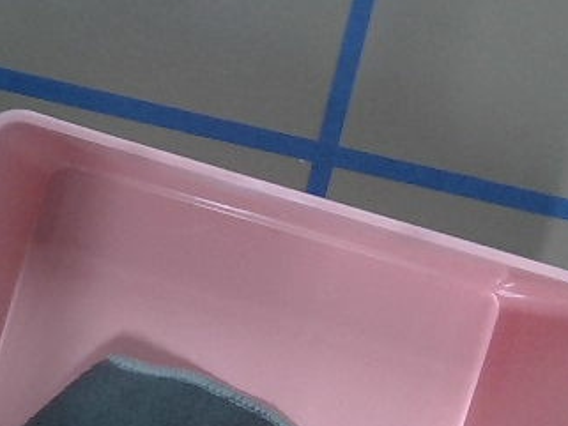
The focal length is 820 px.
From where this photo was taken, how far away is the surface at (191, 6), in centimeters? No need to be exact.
About 38 cm from the camera.
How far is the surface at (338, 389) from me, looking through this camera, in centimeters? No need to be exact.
It's 39 cm away.
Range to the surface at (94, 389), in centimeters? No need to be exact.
Its depth is about 37 cm.
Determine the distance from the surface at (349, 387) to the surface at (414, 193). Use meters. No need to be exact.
Looks like 0.10 m.
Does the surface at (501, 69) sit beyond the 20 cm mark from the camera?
yes
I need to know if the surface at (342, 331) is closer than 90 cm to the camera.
yes
